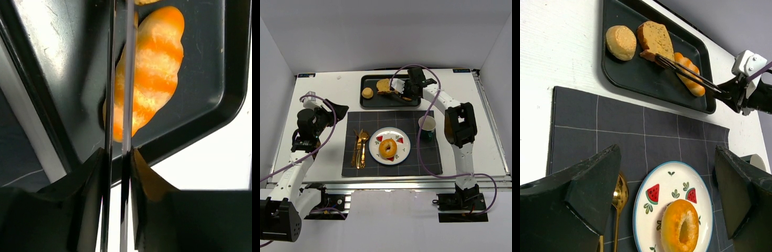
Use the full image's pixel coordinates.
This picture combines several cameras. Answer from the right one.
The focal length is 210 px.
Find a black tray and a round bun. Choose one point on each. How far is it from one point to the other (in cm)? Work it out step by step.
Black tray: pixel (631, 82), depth ~ 42.5 cm
Round bun: pixel (621, 41), depth ~ 38.7 cm
Offset across the image ~ 6.8 cm
Depth offset = 42.5 - 38.7 = 3.8 cm
Total distance = sqrt(offset across the image**2 + depth offset**2) = sqrt(6.8**2 + 3.8**2) = 7.8 cm
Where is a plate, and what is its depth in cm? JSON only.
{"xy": [641, 199], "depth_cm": 35.8}
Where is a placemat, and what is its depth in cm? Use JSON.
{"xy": [588, 119], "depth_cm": 33.9}
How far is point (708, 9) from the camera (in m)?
0.65
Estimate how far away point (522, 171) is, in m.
0.26
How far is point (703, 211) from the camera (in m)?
0.46
